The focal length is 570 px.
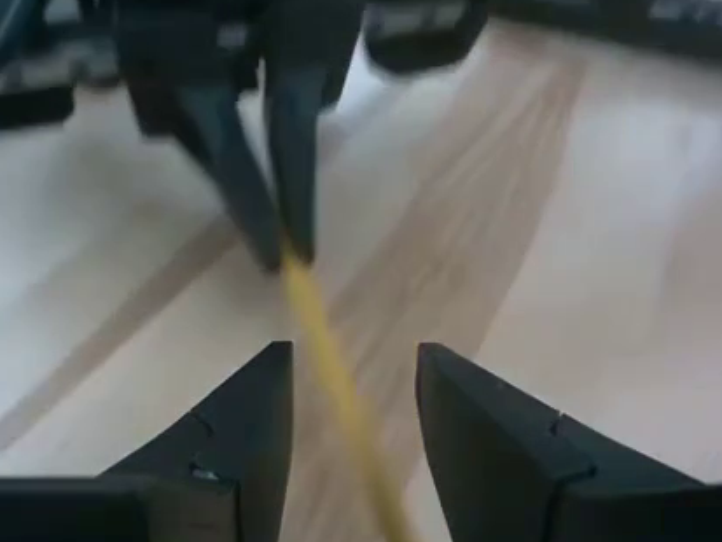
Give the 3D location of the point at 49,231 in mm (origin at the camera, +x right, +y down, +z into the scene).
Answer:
(-112, -14, 194)

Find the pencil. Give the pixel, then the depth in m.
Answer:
[336,376], 0.162 m

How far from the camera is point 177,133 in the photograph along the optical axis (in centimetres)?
18.8

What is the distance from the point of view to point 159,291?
0.585 ft

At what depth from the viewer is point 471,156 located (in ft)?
0.838

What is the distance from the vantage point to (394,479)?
14.1cm

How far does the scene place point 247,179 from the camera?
16.5cm

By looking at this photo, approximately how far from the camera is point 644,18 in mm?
353

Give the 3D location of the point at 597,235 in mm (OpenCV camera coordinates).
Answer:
(87, -13, 222)

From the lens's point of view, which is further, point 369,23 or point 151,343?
point 369,23

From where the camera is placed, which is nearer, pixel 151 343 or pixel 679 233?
pixel 151 343

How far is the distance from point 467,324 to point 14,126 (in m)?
0.171

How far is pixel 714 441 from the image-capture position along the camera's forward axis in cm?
16.0

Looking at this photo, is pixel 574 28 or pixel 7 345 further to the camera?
pixel 574 28

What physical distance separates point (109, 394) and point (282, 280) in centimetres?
6.5

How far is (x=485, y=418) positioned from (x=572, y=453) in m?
0.013

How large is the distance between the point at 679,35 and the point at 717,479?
11.43 inches

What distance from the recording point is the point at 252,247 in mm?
169
